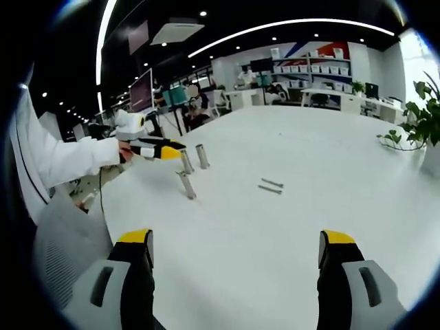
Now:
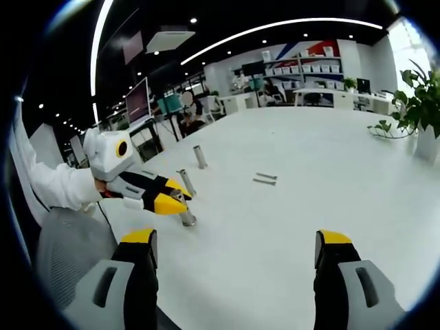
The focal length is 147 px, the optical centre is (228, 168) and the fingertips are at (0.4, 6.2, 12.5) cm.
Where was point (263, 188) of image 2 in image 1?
[268, 196]
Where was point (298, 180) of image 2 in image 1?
[305, 189]
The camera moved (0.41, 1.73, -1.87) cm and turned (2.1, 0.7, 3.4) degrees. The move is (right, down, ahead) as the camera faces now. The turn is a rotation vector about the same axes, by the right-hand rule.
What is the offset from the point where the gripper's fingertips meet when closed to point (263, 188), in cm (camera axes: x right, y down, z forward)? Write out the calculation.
Match in image 1: (268, 196)
Lens distortion: small
Corrected for the turn = (268, 196) rotated by (-2.1, -0.7, -3.4) degrees = (268, 199)
Disparity in y = 199 - 188 = 11 px
Pixels from centre = 199 - 168 = 31 px
Depth = (focal length * move down - pixels from centre * move ahead) / disparity = (147 * 1.73 - 31 * (-1.87)) / 11 = (254.31 - (-57.97)) / 11 = 312.28 / 11 = 28.4 cm
Right of the camera ≈ 7.0 cm
Down from the camera ≈ 4.1 cm
From the fingertips = (right, down, depth) - fingertips = (7.0, 4.1, 28.4) - (0.4, 6.2, 12.5) = (6.6, -2.1, 15.9) cm
Is that point where the fingertips would close? no
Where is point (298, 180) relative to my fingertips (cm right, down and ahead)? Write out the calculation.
Match in image 1: (305, 189)
Lens distortion: too large to triangulate
Depth by eye ≈ 27.1 cm
Right of the camera ≈ 14.2 cm
Down from the camera ≈ 2.4 cm
From the fingertips = (right, down, depth) - fingertips = (14.2, 2.4, 27.1) - (0.4, 6.2, 12.5) = (13.8, -3.8, 14.6) cm
Is that point where the fingertips would close? no
